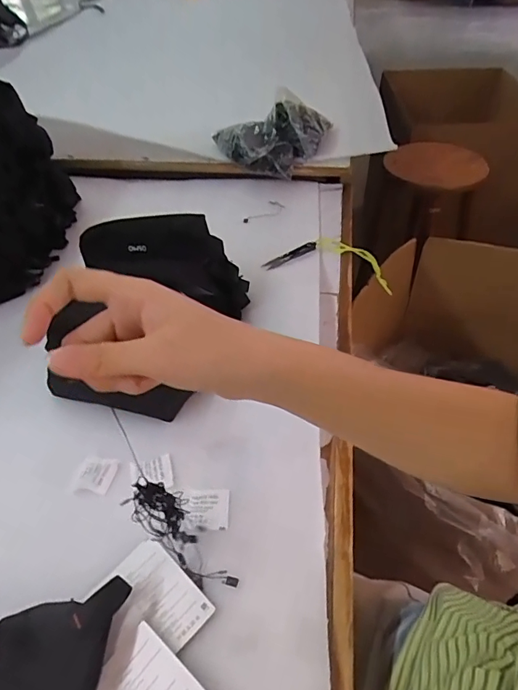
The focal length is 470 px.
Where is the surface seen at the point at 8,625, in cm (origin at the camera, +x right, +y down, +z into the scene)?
(-19.1, 21.4, 36.1)

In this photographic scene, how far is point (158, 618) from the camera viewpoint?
393 millimetres

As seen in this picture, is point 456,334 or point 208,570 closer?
point 208,570

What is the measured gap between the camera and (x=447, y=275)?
1.106 meters

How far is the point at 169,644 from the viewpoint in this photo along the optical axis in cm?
37.9

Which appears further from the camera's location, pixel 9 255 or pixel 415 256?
pixel 415 256

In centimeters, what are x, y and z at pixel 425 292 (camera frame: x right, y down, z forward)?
(40.3, -12.6, 114.5)

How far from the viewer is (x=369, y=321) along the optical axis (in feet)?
3.903

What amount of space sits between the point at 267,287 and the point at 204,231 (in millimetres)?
124

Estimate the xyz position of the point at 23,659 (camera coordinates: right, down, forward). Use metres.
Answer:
(-0.173, 0.231, 0.347)

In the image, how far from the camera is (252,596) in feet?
1.325

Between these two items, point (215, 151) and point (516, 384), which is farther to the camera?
point (516, 384)

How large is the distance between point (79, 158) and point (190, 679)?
34.20 inches

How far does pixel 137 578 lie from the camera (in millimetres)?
416

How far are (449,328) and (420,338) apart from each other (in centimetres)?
7.2

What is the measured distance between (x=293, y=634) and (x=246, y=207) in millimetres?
688

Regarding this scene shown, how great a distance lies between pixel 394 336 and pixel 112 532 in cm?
94.1

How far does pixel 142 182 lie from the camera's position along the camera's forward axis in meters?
0.922

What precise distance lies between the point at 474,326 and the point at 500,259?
7.81 inches

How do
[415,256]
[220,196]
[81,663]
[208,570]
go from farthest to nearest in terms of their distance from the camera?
[415,256] → [220,196] → [208,570] → [81,663]

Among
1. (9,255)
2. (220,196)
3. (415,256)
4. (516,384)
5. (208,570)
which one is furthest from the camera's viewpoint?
(516,384)

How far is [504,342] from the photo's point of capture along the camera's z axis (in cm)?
117.4

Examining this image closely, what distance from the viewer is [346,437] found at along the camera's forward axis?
31.5cm
